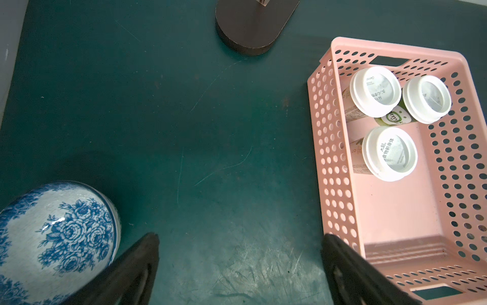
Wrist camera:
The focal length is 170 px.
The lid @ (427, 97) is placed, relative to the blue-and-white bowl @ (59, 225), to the right in this shot.
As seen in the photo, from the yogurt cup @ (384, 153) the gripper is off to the left.
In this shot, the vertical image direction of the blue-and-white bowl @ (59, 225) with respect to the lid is down.
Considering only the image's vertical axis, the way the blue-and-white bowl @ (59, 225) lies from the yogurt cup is down.
